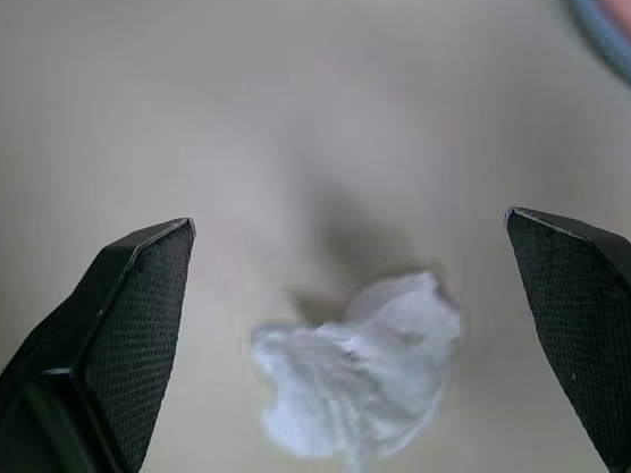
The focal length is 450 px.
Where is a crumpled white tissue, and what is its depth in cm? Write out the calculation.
Position in the image: (361, 383)
Edges: (264, 417), (456, 344)
Size in the image = sqrt((456 - 264)^2 + (417 - 344)^2) = 205 px
Physical size ≈ 6.9 cm
Depth = focal length * physical size / size in the image = 450 * 6.9 / 205 = 15.1 cm
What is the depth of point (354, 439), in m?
0.147
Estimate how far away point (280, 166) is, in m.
0.174
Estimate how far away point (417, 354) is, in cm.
15.2
